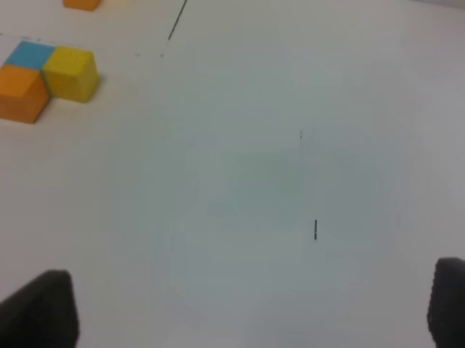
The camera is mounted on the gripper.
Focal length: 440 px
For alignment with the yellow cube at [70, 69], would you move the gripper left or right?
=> Left
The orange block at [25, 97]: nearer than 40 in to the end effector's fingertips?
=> Yes
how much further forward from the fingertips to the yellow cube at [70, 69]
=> 389 mm
